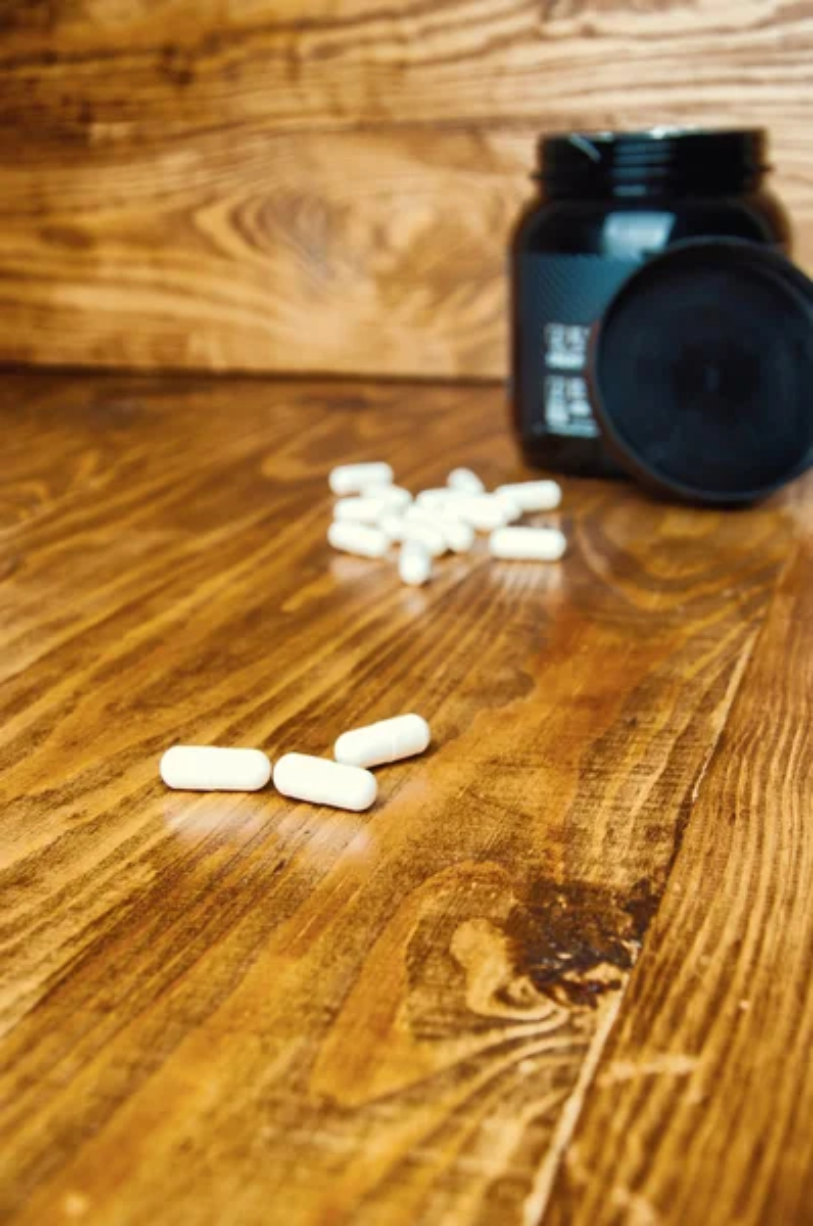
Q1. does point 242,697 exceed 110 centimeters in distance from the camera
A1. no

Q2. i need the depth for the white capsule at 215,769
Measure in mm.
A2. 455 millimeters

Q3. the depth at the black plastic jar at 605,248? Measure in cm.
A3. 61.0 centimeters

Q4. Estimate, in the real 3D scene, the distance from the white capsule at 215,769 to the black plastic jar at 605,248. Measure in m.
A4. 0.224 meters

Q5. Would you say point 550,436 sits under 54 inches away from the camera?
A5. yes

